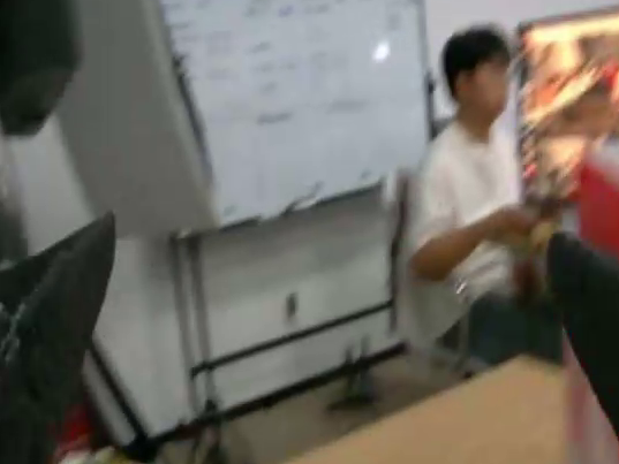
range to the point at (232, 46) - 113.3 inches
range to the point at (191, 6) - 109.1 inches
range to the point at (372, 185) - 130.6 inches
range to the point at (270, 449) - 106.4 inches
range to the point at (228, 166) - 113.9 inches
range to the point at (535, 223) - 66.6 inches
